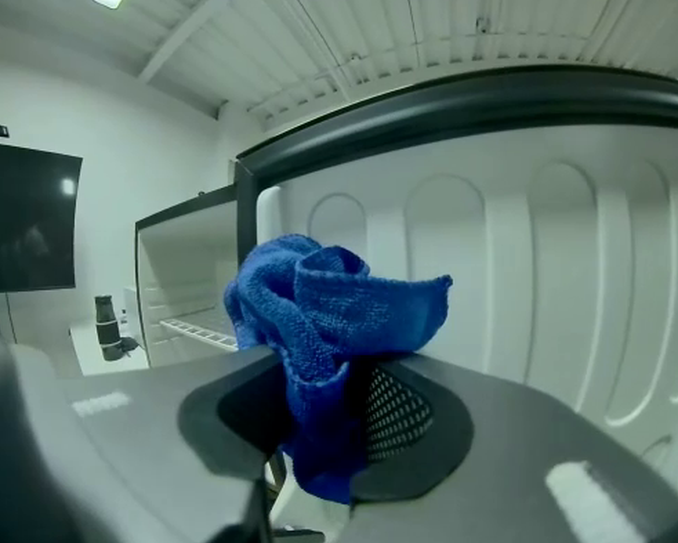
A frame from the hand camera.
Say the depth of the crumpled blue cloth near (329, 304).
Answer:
Maybe 8.3 centimeters.
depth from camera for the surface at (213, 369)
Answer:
I'd estimate 6.5 centimeters.
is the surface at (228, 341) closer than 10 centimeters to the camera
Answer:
No.
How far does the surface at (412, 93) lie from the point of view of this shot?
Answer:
Its depth is about 8.0 centimeters.
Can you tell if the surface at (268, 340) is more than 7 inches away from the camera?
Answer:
No.
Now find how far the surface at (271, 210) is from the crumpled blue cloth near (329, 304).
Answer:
7.5 centimeters
